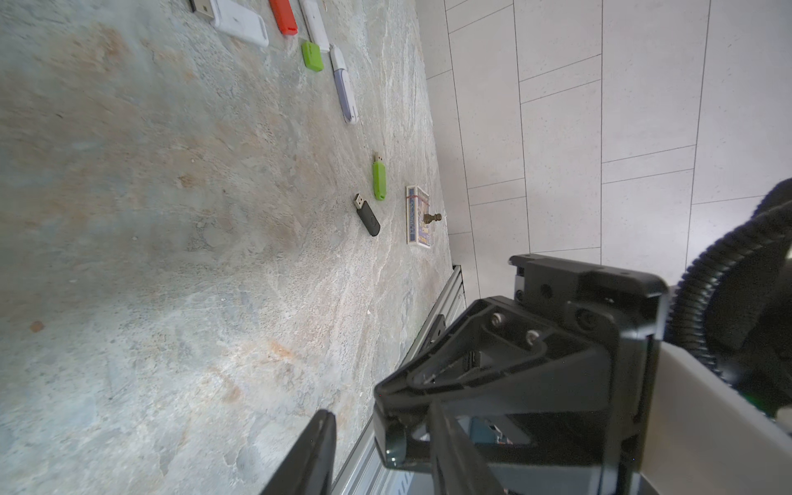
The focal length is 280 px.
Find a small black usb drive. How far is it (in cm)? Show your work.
Position in the image: (364, 210)
Edge pixels: (355, 195), (377, 234)
Apparent size = sqrt((377 - 355)**2 + (234 - 195)**2) = 45 px
Actual size ~ 5.0 cm
Distance = focal length * actual size / apparent size = 280 * 5.0 / 45 = 31.1 cm
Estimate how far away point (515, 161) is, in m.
0.596
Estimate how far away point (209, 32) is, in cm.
16.7
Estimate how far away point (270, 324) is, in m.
0.198
